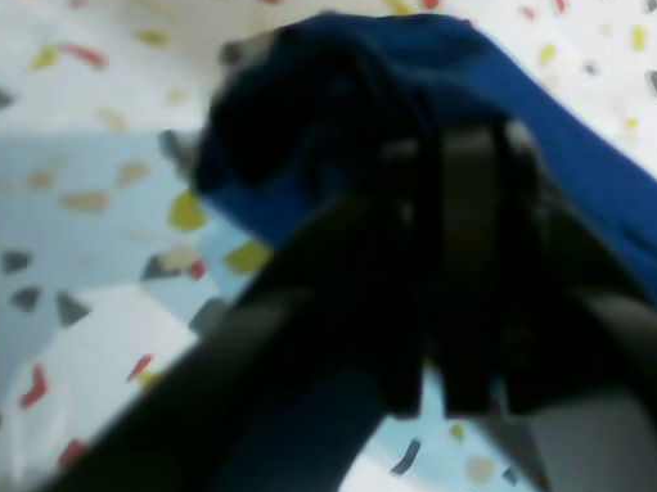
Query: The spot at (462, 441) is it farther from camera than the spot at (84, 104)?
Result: yes
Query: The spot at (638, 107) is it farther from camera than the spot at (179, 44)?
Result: yes
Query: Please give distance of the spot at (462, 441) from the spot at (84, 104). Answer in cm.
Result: 17.7 centimeters
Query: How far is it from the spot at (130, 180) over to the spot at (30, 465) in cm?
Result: 8.8 centimeters
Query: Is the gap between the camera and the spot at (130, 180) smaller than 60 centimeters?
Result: yes
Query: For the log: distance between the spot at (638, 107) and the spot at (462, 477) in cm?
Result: 17.9 centimeters
